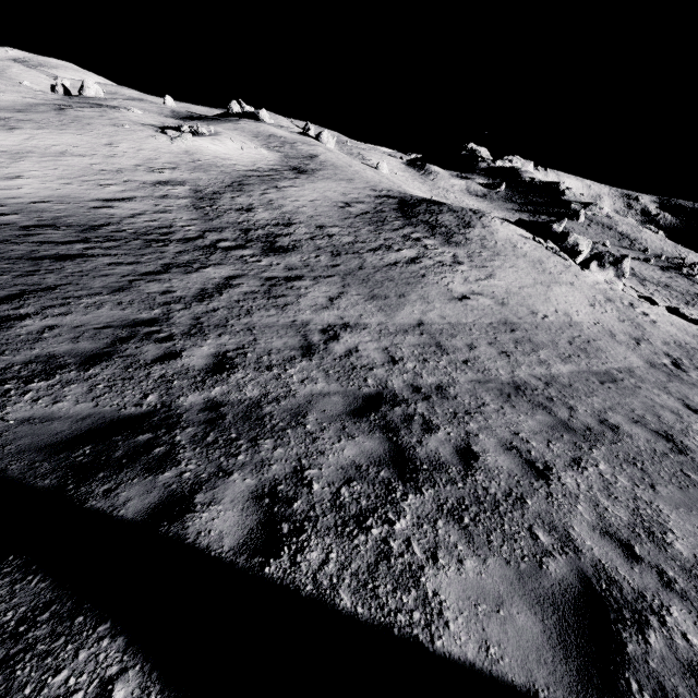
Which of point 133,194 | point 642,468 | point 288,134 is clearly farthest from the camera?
point 288,134

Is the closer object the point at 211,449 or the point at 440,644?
the point at 440,644

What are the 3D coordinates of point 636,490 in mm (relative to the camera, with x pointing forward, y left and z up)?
(5344, -4400, -2163)

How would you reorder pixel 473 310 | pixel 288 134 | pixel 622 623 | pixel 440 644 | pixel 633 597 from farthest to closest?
1. pixel 288 134
2. pixel 473 310
3. pixel 633 597
4. pixel 622 623
5. pixel 440 644

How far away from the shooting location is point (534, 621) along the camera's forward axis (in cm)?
310

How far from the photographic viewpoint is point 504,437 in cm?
614

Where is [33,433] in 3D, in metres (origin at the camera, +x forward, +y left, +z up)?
(4.47, 4.04, -1.08)

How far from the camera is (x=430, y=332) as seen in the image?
11.2 metres

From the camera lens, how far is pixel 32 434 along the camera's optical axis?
14.6 ft

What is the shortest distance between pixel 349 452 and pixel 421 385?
10.9ft

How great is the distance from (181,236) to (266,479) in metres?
16.0

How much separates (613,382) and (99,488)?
1220 centimetres

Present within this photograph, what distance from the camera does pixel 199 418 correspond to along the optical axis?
5.31m

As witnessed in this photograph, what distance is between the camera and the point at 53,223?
1515 centimetres

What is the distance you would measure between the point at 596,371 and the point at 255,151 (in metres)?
43.0

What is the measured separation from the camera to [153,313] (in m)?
8.80

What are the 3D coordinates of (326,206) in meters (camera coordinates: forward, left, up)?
(27.62, 1.77, 11.27)

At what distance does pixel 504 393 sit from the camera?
8.17 metres

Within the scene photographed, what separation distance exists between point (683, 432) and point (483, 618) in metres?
7.66

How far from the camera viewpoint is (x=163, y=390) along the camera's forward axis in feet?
19.3

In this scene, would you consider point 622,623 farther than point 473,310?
No

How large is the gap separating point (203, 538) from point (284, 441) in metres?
1.83
